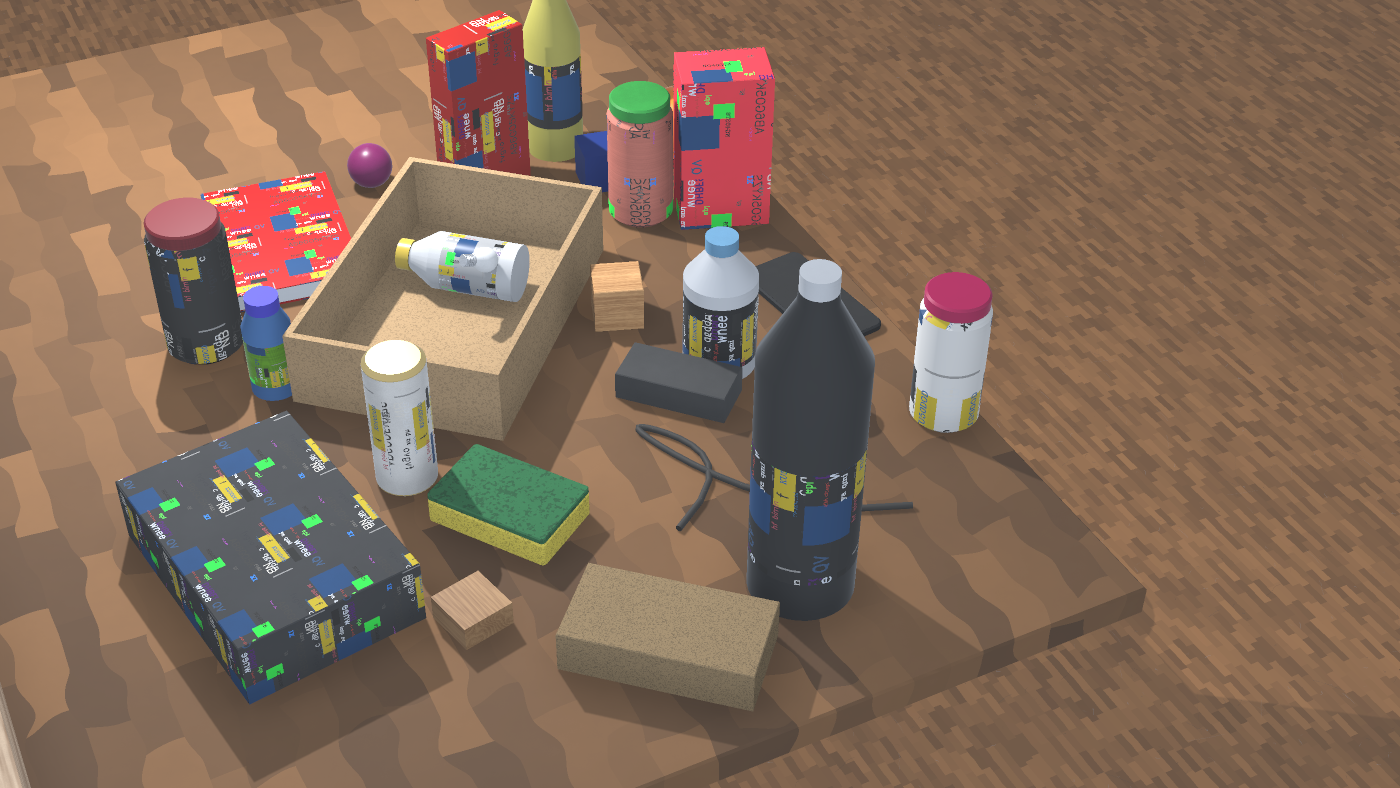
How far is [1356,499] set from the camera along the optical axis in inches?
102.52

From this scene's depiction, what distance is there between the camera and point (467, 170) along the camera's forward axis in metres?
1.85

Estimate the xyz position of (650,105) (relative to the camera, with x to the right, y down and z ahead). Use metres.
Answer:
(-0.048, -0.281, 1.822)

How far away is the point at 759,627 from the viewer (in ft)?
4.68

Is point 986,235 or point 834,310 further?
point 986,235

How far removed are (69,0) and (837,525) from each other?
274.7 cm

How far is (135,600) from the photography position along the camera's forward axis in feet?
4.91

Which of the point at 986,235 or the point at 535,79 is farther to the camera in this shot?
the point at 986,235

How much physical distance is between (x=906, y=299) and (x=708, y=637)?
1.60 meters

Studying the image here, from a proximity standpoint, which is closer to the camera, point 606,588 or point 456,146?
point 606,588

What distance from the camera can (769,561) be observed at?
146.0 centimetres

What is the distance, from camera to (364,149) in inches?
75.84

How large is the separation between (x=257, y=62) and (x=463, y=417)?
2.333 ft

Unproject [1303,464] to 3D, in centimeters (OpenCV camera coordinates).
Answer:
(85.7, 10.0, 265.9)

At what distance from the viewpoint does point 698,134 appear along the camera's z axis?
6.006 ft

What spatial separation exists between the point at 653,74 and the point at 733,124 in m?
0.34

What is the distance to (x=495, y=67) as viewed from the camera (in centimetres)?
185.8
